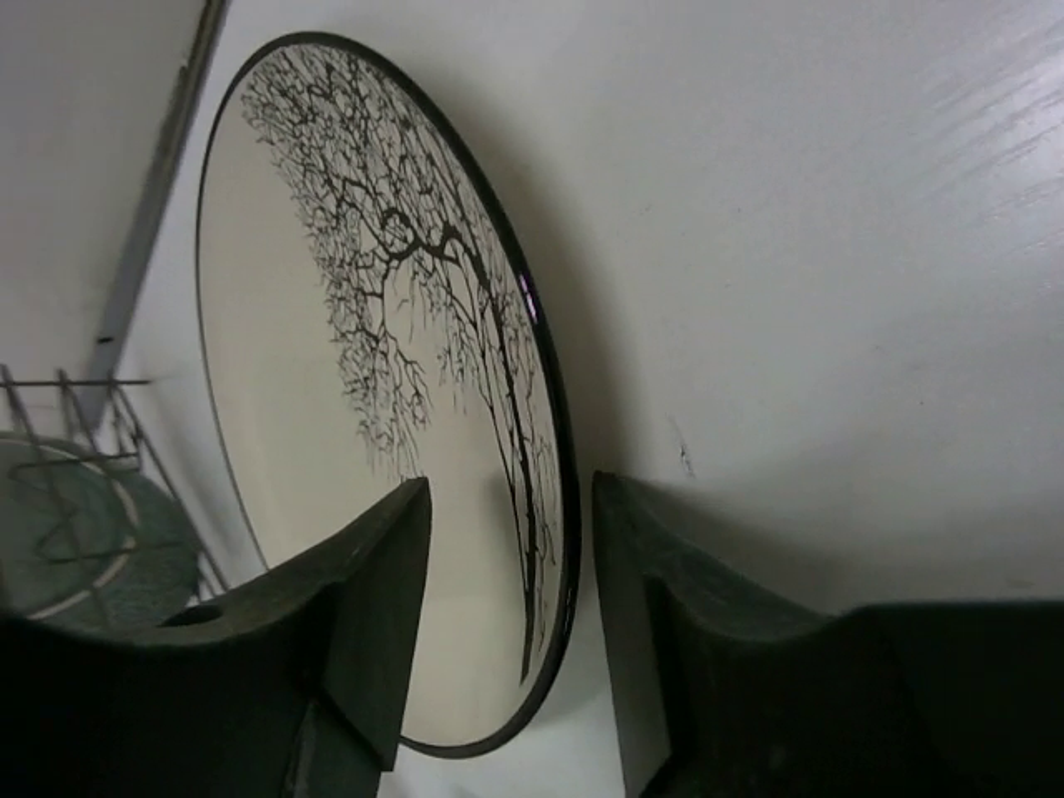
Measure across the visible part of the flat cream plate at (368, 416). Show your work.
True size ≈ 20.7 cm
Edges: (297, 35), (477, 752)
Size in pixels = √((477 - 297)² + (752 - 35)²) = 739 px
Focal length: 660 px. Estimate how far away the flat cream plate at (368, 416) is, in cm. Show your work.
Distance from the camera = focal length · true size / size in pixels = 660 · 20.7 / 739 = 18.5 cm
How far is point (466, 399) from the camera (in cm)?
16.5
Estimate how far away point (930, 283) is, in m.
0.087
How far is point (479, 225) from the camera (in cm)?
14.3
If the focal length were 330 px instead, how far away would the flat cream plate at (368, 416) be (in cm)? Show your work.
Distance from the camera = focal length · true size / size in pixels = 330 · 20.7 / 739 = 9.2 cm
